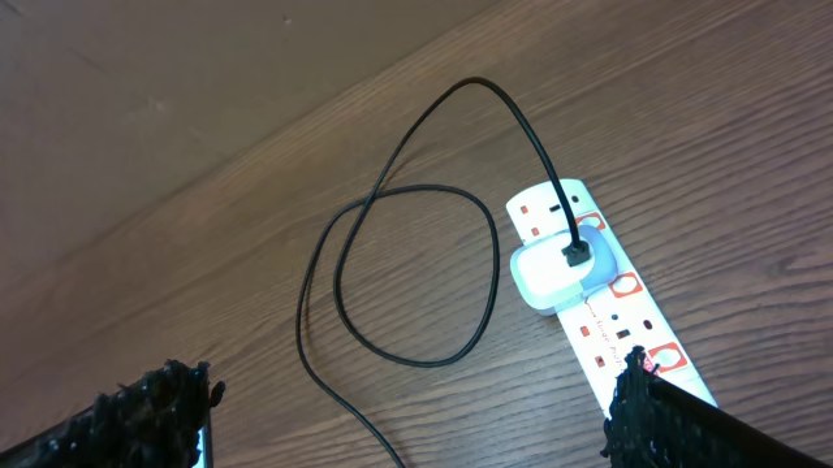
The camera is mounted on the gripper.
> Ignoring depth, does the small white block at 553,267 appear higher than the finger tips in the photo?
Yes.
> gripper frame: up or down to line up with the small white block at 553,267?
You'd move down.
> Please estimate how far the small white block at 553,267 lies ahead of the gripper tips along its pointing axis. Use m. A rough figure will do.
Estimated 0.19 m.
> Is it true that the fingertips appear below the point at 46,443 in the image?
No.
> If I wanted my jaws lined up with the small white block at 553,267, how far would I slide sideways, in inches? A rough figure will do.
It comes to 4 in right.
